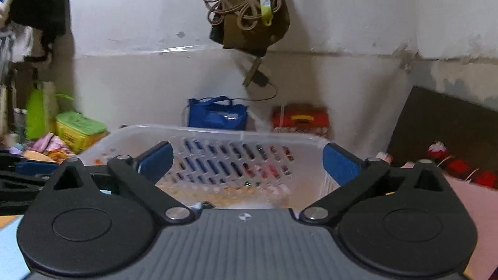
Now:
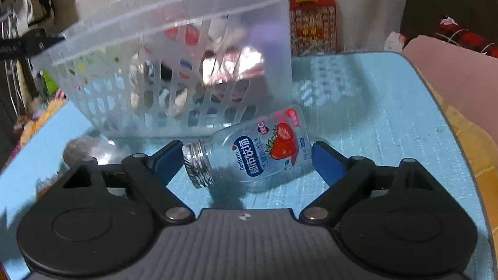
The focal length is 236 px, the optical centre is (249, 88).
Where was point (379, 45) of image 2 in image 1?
hidden
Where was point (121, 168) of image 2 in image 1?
on the gripper
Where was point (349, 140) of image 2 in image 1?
out of view
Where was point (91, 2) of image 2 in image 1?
[89, 63]
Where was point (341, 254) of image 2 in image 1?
on the gripper
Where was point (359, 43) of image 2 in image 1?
hidden
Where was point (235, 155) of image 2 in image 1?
out of view
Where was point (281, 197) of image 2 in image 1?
out of view
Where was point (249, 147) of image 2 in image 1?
out of view
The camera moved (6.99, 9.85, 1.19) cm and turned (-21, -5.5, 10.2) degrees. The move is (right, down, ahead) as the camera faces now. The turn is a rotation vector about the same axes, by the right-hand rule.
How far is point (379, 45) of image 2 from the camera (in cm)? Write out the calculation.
Match in image 1: hidden, so can't triangulate
Depth by eye: about 106.7 cm
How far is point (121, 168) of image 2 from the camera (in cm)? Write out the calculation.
Match in image 1: it moves with the camera, so can't triangulate
Depth by eye: about 8.1 cm
